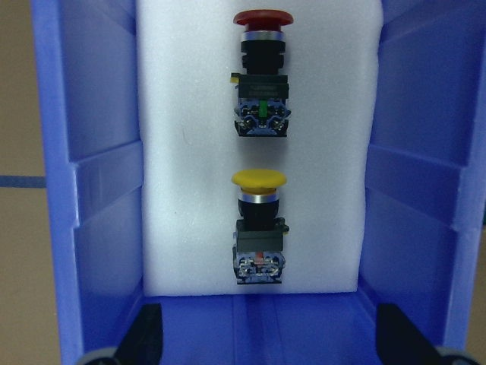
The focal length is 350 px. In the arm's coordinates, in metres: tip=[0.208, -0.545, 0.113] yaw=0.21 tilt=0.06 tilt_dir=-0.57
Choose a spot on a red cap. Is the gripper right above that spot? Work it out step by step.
Red cap: pixel (263, 19)
Spot straight below the gripper: (258, 248)
Error right in the picture: about 0.005 m
Error up in the picture: about 0.147 m
Picture right, in the arm's axes = (cos(yaw), sin(yaw)) = (cos(0.21), sin(0.21)) = (0.978, 0.208)
Picture up, in the arm's axes = (-sin(yaw), cos(yaw)) = (-0.208, 0.978)
Move = error right * picture right + error up * picture up = 0.005 * (0.978, 0.208) + 0.147 * (-0.208, 0.978) = (-0.026, 0.145) m
New position = tip + move = (0.208, -0.545) + (-0.026, 0.145) = (0.182, -0.400) m
Length of the move = sqrt((-0.026)^2 + 0.145^2) = 0.147 m
Lined up (within 0.02 m)? 0.147 >= 0.02, so no
